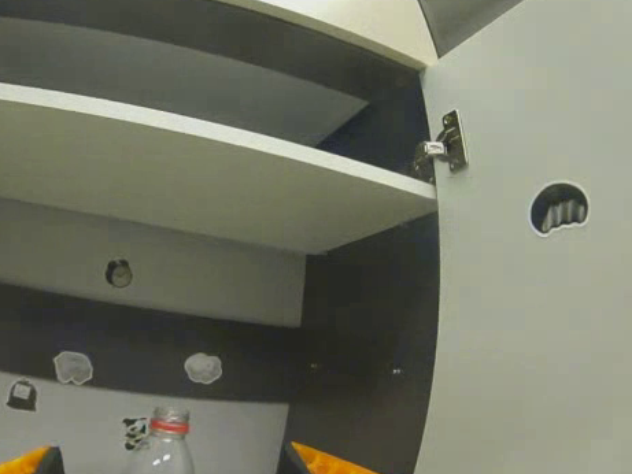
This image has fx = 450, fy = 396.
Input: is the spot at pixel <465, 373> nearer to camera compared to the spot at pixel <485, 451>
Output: No.
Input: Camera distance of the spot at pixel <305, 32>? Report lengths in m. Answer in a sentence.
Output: I'd estimate 0.370 metres.
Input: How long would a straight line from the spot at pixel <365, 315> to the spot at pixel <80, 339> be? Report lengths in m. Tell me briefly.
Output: ~0.316 metres
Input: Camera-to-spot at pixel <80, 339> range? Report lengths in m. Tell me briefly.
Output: Somewhere near 0.427 metres.
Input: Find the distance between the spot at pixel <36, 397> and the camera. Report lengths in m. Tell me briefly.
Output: Approximately 0.385 metres.
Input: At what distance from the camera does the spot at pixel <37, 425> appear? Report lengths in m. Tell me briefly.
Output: About 0.378 metres from the camera.
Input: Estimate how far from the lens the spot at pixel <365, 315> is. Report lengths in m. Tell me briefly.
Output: About 0.453 metres from the camera.
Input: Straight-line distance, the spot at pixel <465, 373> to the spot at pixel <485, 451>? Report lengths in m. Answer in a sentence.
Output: The distance is about 0.069 metres.
